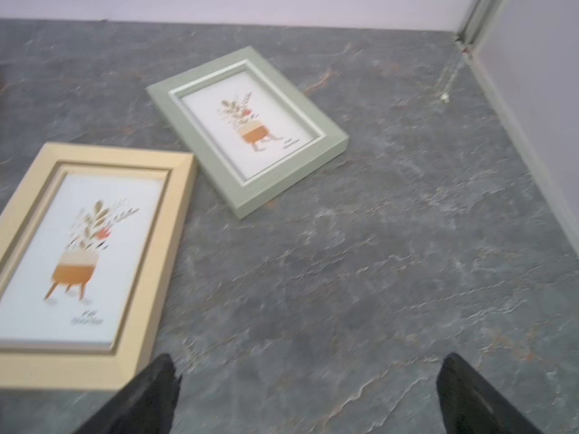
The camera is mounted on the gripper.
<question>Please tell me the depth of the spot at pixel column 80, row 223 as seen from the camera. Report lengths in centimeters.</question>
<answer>29.1 centimetres</answer>
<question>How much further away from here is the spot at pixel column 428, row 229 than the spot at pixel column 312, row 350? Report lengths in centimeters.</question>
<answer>6.1 centimetres</answer>
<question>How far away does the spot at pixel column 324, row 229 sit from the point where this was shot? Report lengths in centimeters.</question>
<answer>30.5 centimetres</answer>
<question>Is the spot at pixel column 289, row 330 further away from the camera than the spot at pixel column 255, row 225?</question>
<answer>no</answer>
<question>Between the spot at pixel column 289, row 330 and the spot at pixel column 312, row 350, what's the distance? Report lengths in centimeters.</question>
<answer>2.4 centimetres</answer>
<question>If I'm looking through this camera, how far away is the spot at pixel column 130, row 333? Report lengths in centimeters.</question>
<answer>23.7 centimetres</answer>
